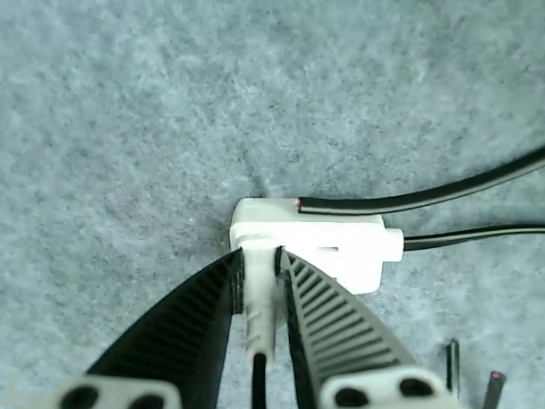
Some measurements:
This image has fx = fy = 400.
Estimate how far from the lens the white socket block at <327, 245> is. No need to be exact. Approximately 5 inches
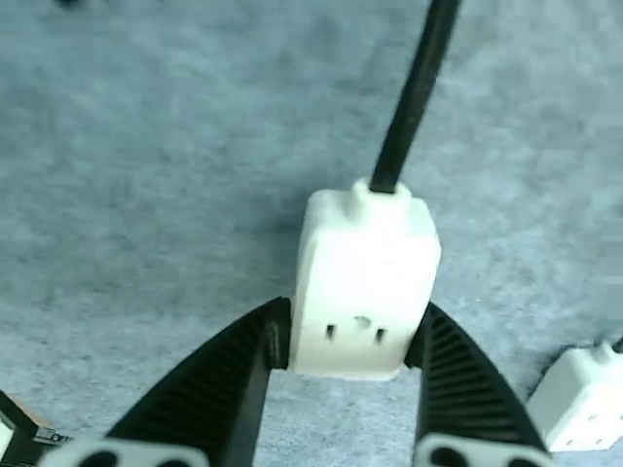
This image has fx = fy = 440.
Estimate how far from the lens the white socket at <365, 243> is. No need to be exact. Approximately 4 inches
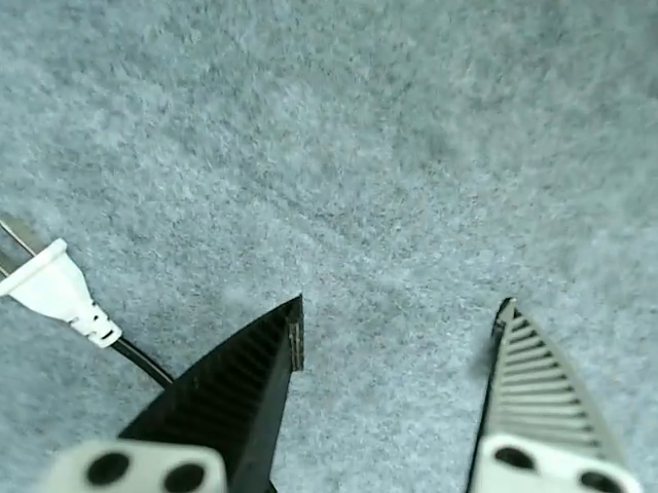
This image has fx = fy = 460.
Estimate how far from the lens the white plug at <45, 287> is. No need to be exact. Approximately 6 inches
